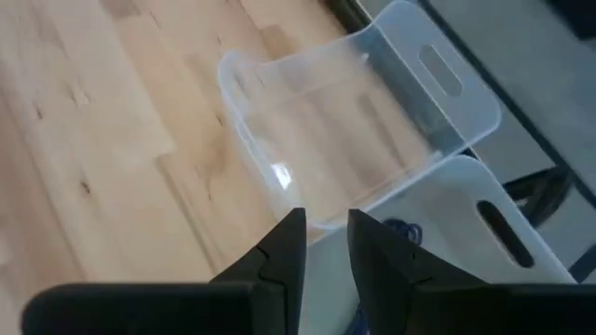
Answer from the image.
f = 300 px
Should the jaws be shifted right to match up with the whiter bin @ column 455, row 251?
yep
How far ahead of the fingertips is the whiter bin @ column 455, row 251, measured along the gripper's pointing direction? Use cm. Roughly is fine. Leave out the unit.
14
